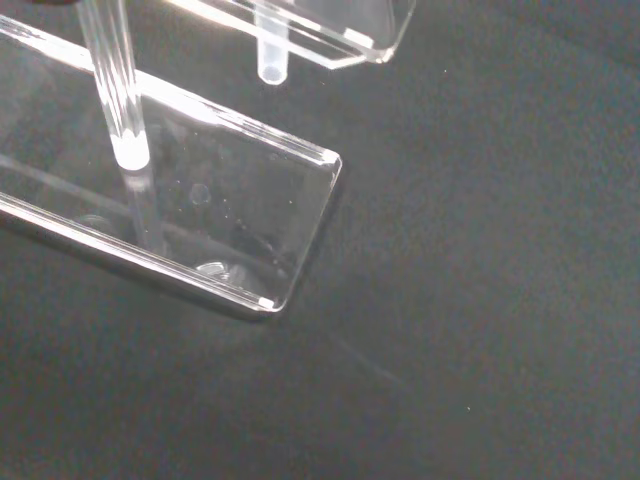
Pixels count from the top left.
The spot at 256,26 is 7.0 inches above the table.
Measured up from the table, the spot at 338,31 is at 7.2 inches.
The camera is 11.4 inches above the table.
